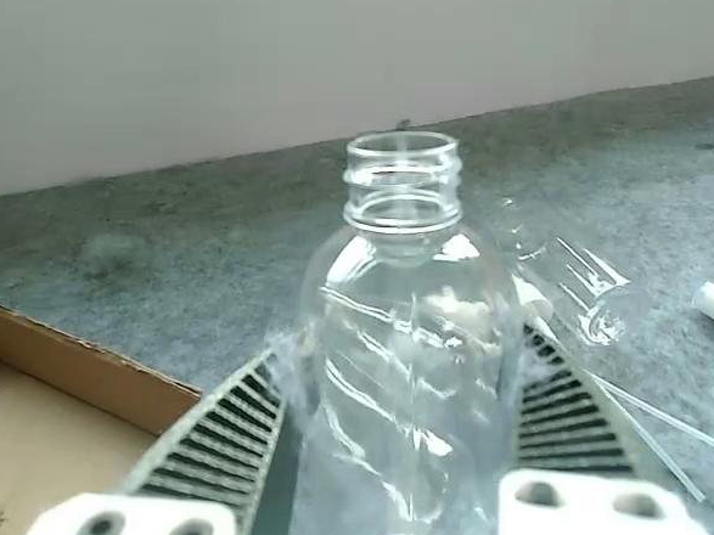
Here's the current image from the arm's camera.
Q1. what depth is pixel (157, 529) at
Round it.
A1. 7 centimetres.

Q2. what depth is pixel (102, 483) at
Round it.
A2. 23 centimetres.

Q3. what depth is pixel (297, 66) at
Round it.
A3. 43 centimetres.

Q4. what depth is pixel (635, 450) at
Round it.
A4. 9 centimetres.

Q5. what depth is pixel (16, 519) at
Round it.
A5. 22 centimetres.

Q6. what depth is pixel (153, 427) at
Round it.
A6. 24 centimetres.

